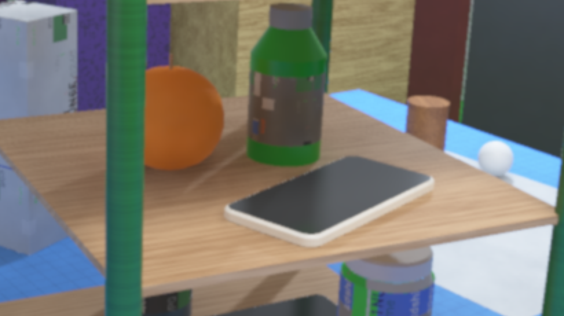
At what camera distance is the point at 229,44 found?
2342 millimetres

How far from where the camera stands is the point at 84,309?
34.58 inches

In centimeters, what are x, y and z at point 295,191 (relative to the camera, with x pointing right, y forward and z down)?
(0.8, 69.3, 2.1)

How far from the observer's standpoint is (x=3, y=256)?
3.217ft

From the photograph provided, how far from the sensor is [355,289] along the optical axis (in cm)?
76.4

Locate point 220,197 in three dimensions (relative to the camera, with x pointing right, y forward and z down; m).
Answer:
(-0.039, 0.699, 0.025)

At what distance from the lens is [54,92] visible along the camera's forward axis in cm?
96.7

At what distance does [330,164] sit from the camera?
748 mm

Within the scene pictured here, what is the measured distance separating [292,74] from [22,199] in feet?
1.134

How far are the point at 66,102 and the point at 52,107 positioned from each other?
0.019m

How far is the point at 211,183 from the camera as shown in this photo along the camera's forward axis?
0.723 metres

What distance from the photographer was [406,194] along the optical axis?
70.2cm

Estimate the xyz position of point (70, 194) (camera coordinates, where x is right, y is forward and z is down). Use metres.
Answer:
(-0.135, 0.689, 0.023)

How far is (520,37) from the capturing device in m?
1.661
